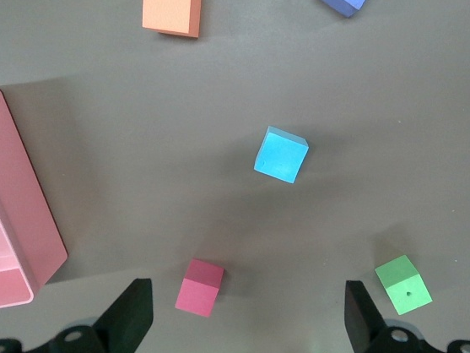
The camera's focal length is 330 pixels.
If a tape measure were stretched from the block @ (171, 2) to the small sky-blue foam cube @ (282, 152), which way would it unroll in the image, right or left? Right
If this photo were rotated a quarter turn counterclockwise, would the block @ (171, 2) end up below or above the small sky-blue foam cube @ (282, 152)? Below
